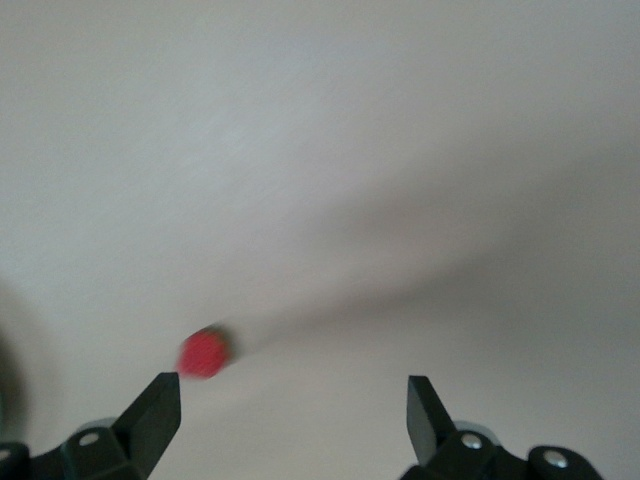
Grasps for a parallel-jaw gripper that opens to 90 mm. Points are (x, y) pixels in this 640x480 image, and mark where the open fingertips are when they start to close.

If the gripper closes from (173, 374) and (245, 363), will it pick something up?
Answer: Yes

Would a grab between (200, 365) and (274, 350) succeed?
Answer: No

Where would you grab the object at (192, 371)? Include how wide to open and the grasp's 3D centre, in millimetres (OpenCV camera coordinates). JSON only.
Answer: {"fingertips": [[175, 329], [234, 375]], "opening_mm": 53, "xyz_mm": [-82, 78, 271]}

